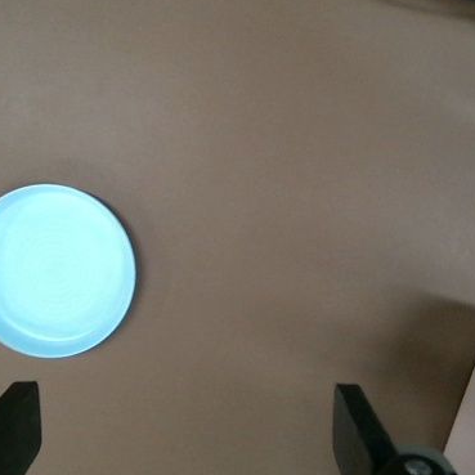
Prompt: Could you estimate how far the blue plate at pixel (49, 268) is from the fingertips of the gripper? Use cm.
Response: 41.3 centimeters

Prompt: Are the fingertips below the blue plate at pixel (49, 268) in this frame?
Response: yes

